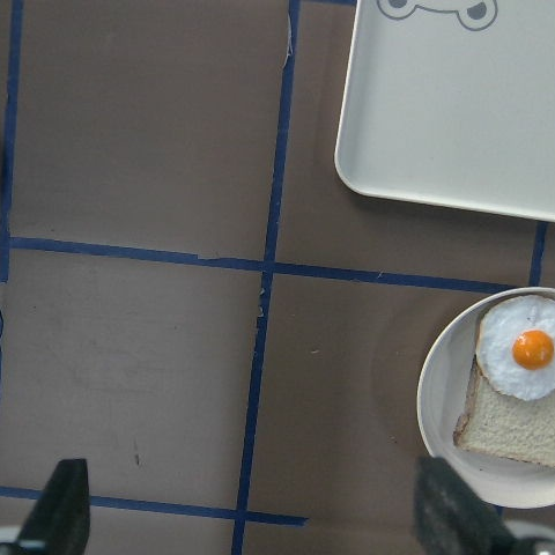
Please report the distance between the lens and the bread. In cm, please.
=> I'd estimate 48 cm.
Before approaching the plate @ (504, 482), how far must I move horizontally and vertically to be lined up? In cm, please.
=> Move 26 cm to the right and 17 cm down to align with the plate @ (504, 482).
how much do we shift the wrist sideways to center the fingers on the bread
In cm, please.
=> Around 25 cm to the right.
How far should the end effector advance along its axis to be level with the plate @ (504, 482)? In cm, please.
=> Looks like 32 cm.
